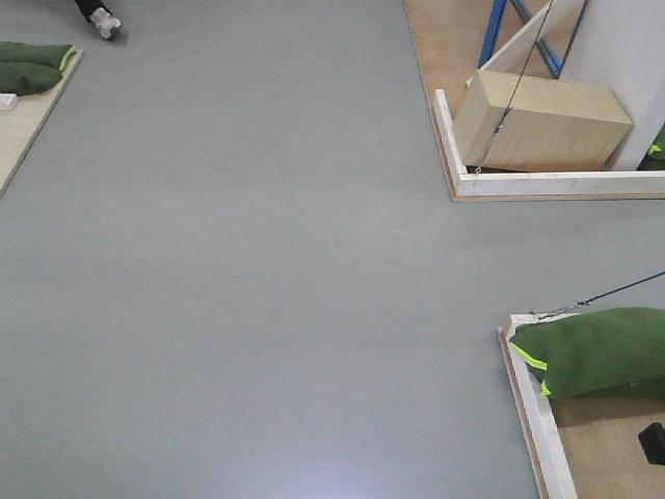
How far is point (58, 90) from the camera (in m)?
2.276
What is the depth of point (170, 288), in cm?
157.7
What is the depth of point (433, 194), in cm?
181.8
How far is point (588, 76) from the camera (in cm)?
191.0
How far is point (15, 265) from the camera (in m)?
1.628
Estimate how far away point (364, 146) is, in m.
1.999
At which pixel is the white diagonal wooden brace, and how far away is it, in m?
(548, 20), 1.958 m
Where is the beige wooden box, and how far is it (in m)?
(502, 117), 1.664 m
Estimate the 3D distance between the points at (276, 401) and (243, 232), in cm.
61.0
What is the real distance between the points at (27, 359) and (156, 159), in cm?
87.9
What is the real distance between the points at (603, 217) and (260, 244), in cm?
117.0
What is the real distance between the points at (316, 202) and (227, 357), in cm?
65.2
